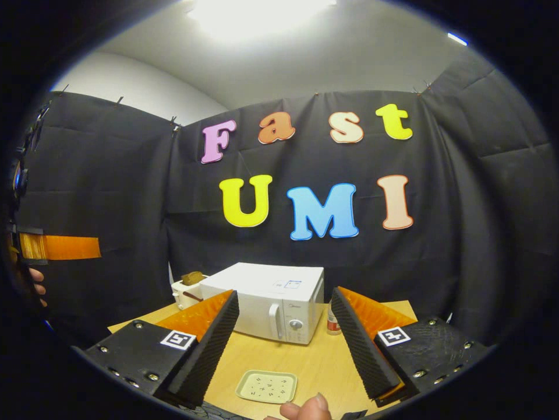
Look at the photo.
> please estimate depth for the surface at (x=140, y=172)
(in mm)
About 991 mm
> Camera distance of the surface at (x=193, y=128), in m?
About 1.213 m
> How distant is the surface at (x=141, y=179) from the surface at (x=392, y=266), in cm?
About 160.6 cm
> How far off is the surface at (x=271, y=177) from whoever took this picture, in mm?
About 1005 mm
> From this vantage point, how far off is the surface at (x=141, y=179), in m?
About 1.006 m
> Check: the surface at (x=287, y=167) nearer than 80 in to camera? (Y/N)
Y
